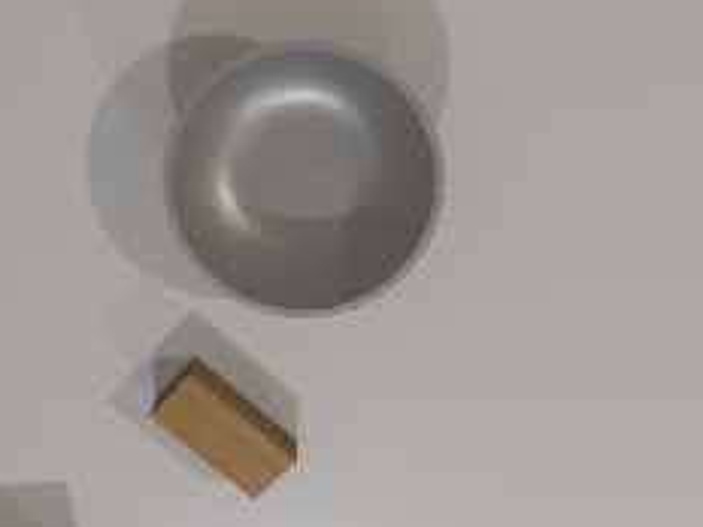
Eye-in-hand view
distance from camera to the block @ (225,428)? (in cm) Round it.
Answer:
36 cm
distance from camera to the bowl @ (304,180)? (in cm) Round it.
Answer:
35 cm
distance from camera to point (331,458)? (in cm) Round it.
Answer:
39 cm
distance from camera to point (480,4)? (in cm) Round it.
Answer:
33 cm
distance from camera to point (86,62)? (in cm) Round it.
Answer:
34 cm
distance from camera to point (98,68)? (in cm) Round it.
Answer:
34 cm
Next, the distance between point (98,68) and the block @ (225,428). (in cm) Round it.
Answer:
14 cm
